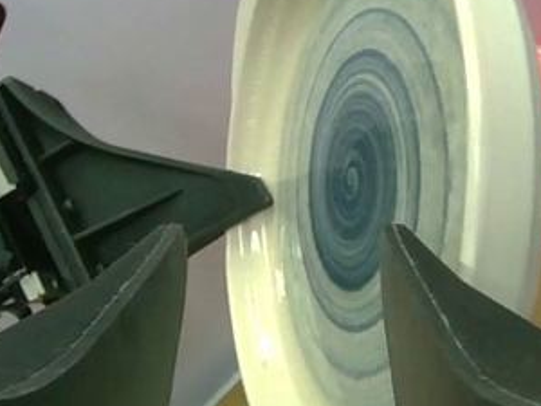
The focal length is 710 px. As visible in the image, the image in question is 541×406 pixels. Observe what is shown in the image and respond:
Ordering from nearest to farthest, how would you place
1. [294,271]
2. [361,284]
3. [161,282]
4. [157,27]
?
[161,282] < [361,284] < [294,271] < [157,27]

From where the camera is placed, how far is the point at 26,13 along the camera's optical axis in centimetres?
55.1

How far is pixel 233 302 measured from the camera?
0.938ft

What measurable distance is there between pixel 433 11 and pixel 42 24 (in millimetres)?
453

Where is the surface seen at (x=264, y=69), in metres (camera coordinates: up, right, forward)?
(0.054, -0.002, 0.285)

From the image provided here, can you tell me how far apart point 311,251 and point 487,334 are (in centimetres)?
16.6

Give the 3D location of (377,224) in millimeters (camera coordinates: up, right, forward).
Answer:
(-6, 31, 204)

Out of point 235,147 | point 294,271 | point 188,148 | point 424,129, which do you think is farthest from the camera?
point 188,148

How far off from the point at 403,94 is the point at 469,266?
7.7 cm

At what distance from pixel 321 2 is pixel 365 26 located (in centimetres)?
3.9

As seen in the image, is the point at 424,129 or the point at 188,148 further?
the point at 188,148

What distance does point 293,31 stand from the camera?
0.884ft

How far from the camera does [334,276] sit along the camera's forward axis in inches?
9.14

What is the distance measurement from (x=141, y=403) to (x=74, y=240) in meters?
0.179

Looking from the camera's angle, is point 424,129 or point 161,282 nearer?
point 161,282

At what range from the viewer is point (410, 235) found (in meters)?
0.136

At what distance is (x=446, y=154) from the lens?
17.0 cm

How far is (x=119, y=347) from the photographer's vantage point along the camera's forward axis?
101mm

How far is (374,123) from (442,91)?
0.039 metres

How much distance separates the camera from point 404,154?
191mm

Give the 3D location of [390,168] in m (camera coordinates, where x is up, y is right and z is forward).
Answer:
(0.010, 0.034, 0.199)

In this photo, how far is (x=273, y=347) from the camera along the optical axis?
0.877 ft
